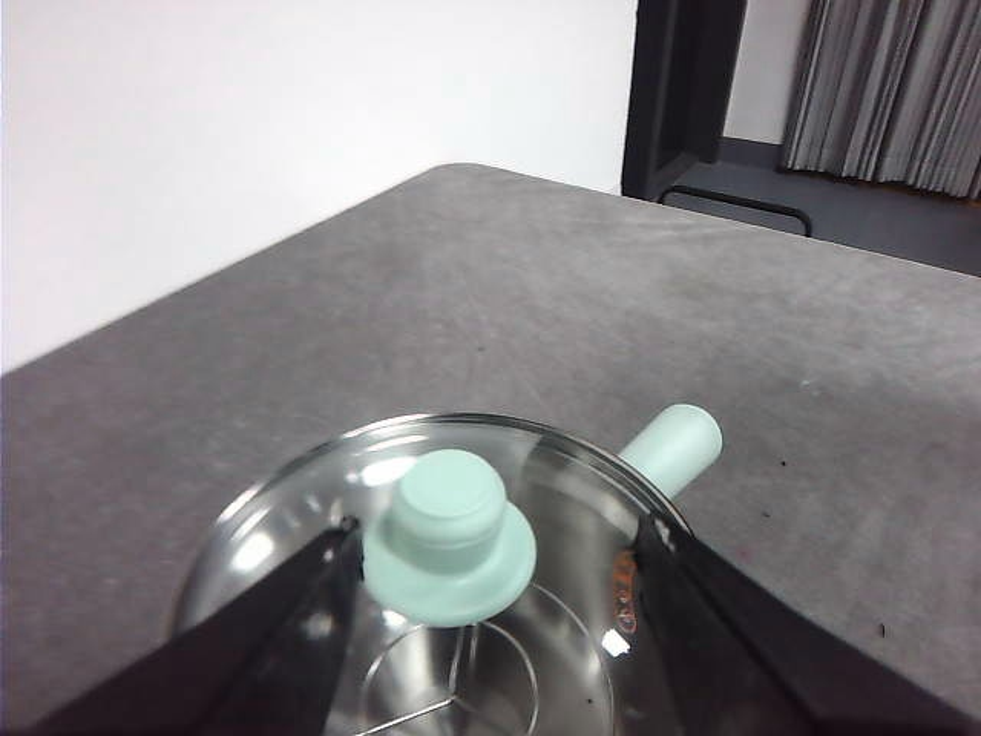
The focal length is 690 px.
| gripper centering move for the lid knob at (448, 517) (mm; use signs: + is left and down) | [14, 28] |
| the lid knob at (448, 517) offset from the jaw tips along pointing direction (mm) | 41 |
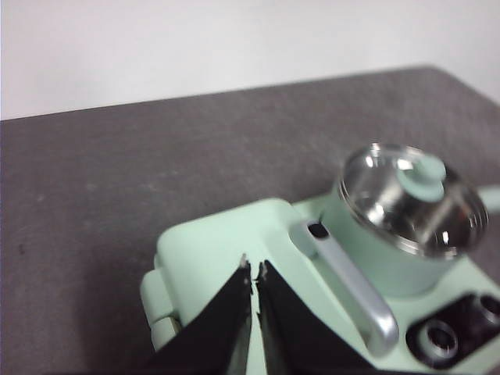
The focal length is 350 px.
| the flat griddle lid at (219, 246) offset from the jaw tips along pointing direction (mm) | 206 |
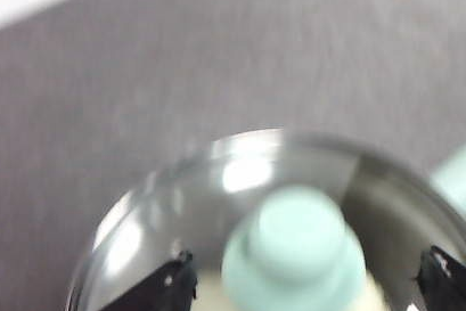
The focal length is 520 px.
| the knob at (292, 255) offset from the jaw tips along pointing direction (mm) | 22 |
